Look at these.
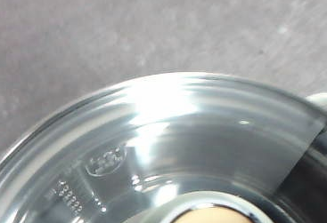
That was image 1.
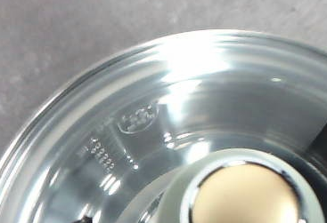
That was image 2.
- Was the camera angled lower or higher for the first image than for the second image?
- higher
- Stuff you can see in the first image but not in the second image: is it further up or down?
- up
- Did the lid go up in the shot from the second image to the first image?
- no
